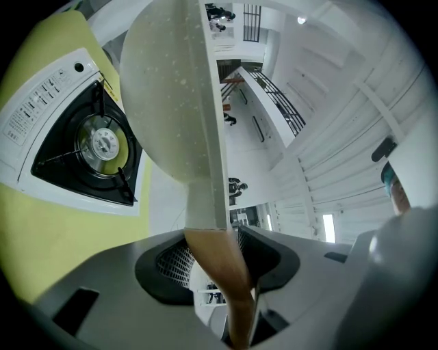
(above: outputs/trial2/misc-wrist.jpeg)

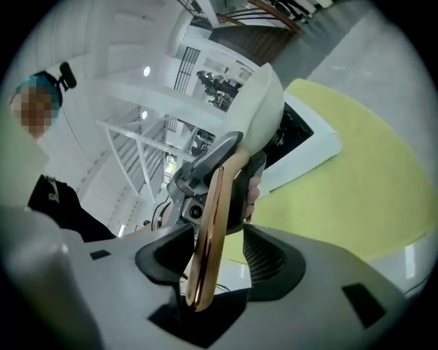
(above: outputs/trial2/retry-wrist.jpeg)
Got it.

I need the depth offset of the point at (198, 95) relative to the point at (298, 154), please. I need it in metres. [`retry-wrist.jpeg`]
The front-to-back separation from the point at (298, 154) back to the point at (198, 95) is 4.94 m.
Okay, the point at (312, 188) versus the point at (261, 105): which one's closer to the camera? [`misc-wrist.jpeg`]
Of the point at (312, 188) and the point at (261, 105), nearest the camera position is the point at (312, 188).
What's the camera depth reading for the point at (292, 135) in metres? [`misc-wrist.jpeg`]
The distance between the lens and the point at (292, 135) is 2.33 m.
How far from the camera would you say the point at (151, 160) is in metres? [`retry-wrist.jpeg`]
Along the camera's viewing axis, the point at (151, 160) is 1.29 m out.
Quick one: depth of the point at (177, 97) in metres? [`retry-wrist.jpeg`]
The camera is separated from the point at (177, 97) by 0.91 m.
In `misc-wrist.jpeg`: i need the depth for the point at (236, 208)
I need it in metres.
The distance from the camera to the point at (236, 208) comes out to 3.09 m.
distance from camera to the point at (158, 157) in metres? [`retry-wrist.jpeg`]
The picture puts the point at (158, 157) at a depth of 1.56 m.
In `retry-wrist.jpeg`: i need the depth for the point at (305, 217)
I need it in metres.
The point at (305, 217) appears at a camera distance of 0.17 m.
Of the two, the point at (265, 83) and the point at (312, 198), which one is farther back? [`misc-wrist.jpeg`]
Between the point at (265, 83) and the point at (312, 198), the greater distance from the camera belongs to the point at (265, 83).
